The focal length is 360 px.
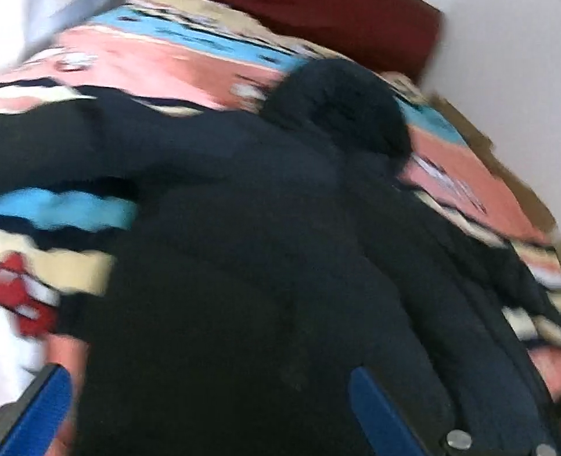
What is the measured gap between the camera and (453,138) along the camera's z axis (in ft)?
4.476

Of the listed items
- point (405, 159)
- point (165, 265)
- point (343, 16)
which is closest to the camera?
point (165, 265)

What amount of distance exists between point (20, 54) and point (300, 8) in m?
1.250

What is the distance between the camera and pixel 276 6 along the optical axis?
1.474 meters

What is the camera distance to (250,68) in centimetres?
97.4

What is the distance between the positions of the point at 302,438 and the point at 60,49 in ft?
2.947

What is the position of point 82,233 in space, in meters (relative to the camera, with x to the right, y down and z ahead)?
(-0.186, 0.003, 0.301)

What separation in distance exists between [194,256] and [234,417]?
13.7 cm

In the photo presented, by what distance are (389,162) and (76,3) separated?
138.2 cm

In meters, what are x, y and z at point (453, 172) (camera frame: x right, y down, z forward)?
(0.577, -0.190, 1.073)

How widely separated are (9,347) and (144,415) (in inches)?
4.72

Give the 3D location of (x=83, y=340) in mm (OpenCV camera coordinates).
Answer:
(-138, 79, 215)

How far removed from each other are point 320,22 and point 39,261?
172.5 centimetres

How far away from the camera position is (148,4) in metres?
1.188

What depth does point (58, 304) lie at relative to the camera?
235 mm

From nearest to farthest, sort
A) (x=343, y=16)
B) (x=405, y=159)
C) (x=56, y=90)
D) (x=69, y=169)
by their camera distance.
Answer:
1. (x=69, y=169)
2. (x=56, y=90)
3. (x=405, y=159)
4. (x=343, y=16)

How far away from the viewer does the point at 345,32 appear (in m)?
1.597

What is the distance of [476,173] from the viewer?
1170mm

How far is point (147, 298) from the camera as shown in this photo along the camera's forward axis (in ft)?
0.793

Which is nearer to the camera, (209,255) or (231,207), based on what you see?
(209,255)

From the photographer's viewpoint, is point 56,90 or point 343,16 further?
point 343,16

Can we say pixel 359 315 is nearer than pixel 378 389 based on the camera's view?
No

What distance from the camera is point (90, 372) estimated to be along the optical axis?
193mm
